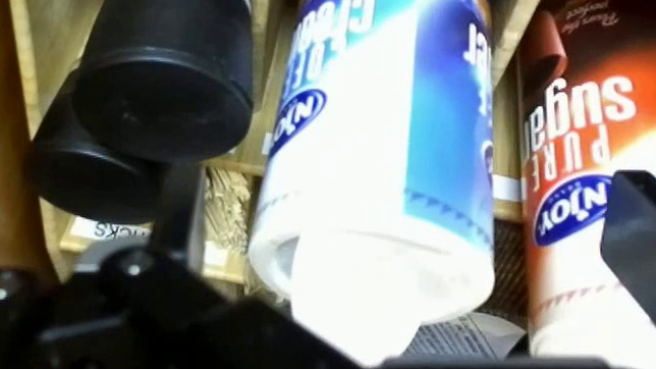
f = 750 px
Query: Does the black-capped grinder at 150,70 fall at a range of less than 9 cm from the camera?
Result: no
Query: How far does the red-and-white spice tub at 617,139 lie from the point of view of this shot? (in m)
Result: I'd estimate 0.267 m.
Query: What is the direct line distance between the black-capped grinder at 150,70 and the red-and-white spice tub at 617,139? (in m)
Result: Approximately 0.162 m.
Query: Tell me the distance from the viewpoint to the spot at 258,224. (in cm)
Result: The camera is 23.4 cm from the spot at 258,224.
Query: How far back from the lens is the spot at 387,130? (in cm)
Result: Roughly 23.1 cm.
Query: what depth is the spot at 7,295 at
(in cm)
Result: Around 10.3 cm.
